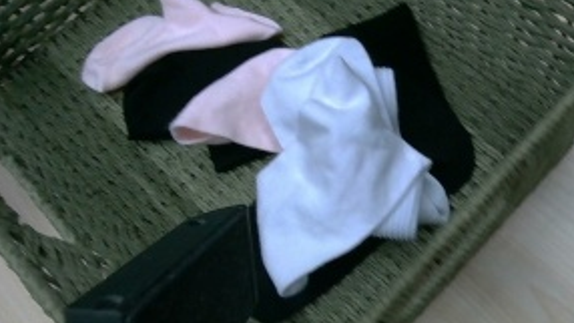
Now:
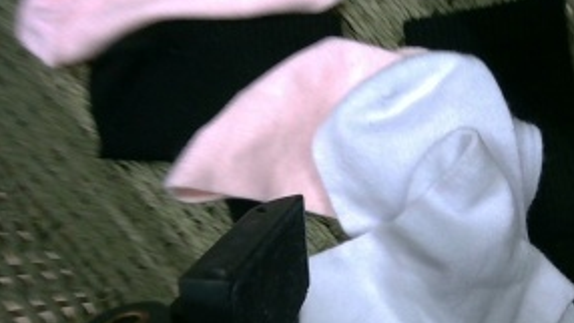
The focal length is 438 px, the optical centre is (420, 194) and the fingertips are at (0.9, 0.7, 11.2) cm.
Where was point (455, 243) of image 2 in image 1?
[338, 123]
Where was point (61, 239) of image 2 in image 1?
[99, 199]
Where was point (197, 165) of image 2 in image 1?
[190, 115]
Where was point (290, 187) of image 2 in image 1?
[249, 135]
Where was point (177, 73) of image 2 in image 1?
[180, 83]
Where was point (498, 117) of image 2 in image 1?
[362, 60]
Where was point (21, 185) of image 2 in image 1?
[76, 169]
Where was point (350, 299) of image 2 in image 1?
[286, 184]
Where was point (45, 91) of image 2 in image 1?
[96, 110]
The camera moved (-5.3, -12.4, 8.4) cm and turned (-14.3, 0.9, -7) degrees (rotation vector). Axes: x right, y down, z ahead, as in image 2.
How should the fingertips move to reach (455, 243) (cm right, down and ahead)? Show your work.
Same point in image 1: (338, 123)
Lens distortion: small
With the camera's turn undone = (338, 123) rotated by (14.3, -0.9, 7) degrees = (341, -8)
Shift in y = -8 - 243 = -251 px
Pixels from centre = -8 - 194 = -202 px
Depth = (focal length * move down - pixels from centre * move ahead) / shift = (438 * (-12.4) - (-202) * 8.4) / (-251) = (-5431.2 - (-1696.8)) / (-251) = -3734.4 / (-251) = 14.9 cm
Right of the camera = (x - centre x) * depth / focal length = (455 - 420) * 14.9 / 438 = 1.2 cm
Down from the camera = (y - centre y) * depth / focal length = (243 - 194) * 14.9 / 438 = 1.7 cm
Offset = (right, down, depth) - fingertips = (1.2, 1.7, 14.9) - (0.9, 0.7, 11.2) = (0.3, 1.0, 3.7) cm
Would closing now pinch that exact spot? no
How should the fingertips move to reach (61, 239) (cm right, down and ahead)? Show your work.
Same point in image 1: (99, 199)
Lens distortion: small
With the camera's turn undone = (99, 199) rotated by (14.3, -0.9, 7) degrees = (84, 45)
Shift in y = 45 - 239 = -194 px
Pixels from centre = 45 - 194 = -149 px
Depth = (focal length * move down - pixels from centre * move ahead) / shift = (438 * (-12.4) - (-149) * 8.4) / (-194) = (-5431.2 - (-1251.6)) / (-194) = -4179.6 / (-194) = 21.5 cm
Right of the camera ≈ -17.9 cm
Down from the camera ≈ 2.3 cm
Offset = (right, down, depth) - fingertips = (-17.9, 2.3, 21.5) - (0.9, 0.7, 11.2) = (-18.8, 1.6, 10.3) cm
Would closing now pinch that exact spot? no
